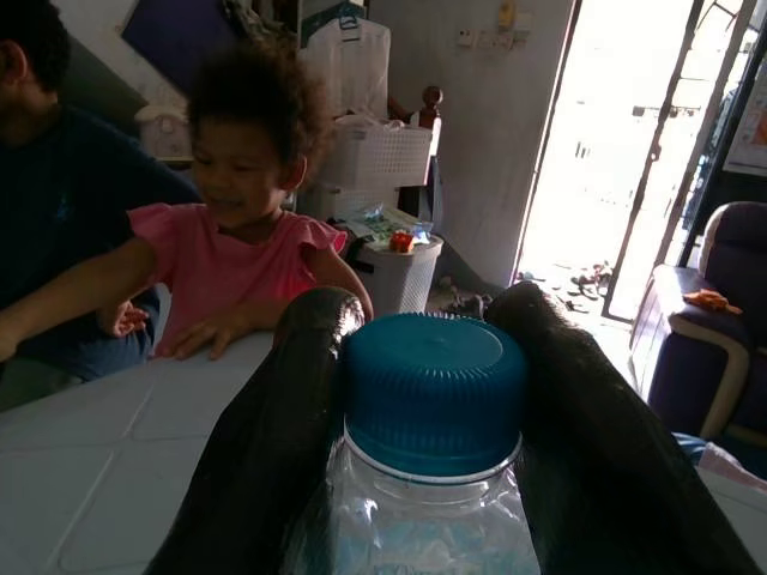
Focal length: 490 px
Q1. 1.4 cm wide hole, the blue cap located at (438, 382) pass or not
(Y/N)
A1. N

